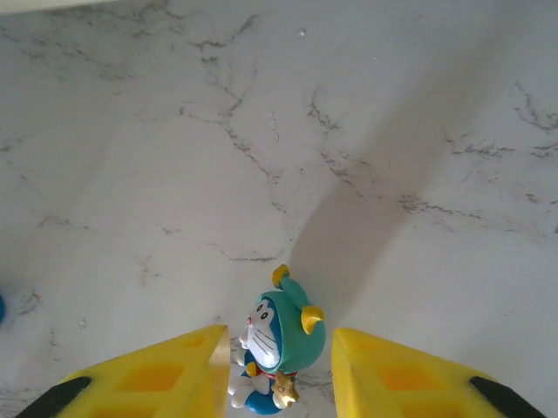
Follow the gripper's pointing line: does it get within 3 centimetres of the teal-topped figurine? Yes.
